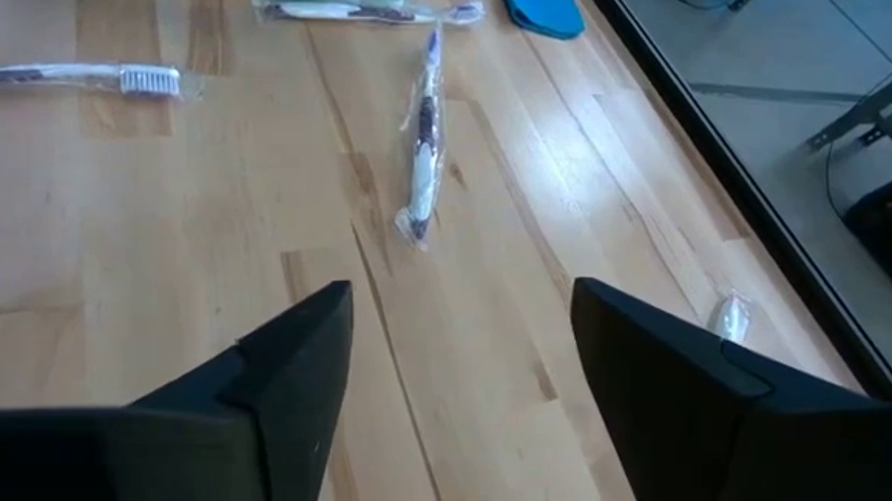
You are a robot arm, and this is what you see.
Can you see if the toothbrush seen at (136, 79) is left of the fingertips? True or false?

True

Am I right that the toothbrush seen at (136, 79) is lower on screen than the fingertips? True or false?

False.

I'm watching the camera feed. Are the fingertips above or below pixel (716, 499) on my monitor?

In the picture, the fingertips are above pixel (716, 499).

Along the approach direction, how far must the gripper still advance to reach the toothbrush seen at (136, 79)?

19.2 centimeters along the approach axis.

